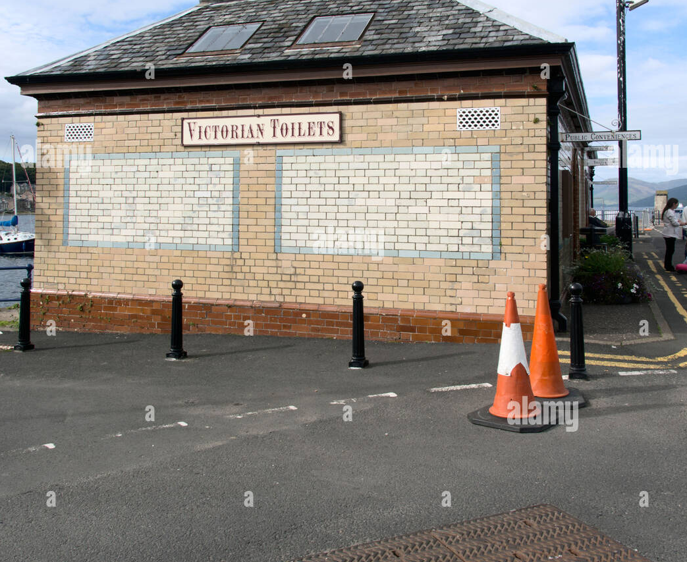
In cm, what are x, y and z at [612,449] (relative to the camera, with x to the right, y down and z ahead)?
(202, 127, 502)

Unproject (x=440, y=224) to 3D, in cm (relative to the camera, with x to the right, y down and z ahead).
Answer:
(133, -77, 908)

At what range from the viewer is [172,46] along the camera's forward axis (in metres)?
10.9

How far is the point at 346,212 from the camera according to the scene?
9.51 metres

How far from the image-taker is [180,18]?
12.1m

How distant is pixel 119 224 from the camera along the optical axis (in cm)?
1062

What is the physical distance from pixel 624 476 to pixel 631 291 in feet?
26.1

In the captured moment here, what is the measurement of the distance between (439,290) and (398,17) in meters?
4.32

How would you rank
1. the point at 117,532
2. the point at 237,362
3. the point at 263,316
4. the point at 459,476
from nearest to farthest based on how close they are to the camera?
the point at 117,532 < the point at 459,476 < the point at 237,362 < the point at 263,316

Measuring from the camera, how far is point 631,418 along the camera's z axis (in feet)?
18.9

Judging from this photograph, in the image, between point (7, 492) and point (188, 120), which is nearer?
point (7, 492)

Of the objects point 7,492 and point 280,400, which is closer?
point 7,492

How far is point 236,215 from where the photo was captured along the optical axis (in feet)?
32.9

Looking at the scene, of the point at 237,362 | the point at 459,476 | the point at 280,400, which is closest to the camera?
the point at 459,476

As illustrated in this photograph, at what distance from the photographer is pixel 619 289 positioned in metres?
11.8

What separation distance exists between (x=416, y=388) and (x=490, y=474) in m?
2.31

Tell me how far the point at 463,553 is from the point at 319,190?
6.72 metres

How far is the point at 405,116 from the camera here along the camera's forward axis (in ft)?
30.1

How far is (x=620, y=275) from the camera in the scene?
11846 mm

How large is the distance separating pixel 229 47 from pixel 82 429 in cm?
671

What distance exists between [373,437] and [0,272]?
58852mm

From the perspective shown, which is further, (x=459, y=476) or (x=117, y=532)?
(x=459, y=476)

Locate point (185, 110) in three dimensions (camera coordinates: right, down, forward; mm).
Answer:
(-2420, -2608, 10218)
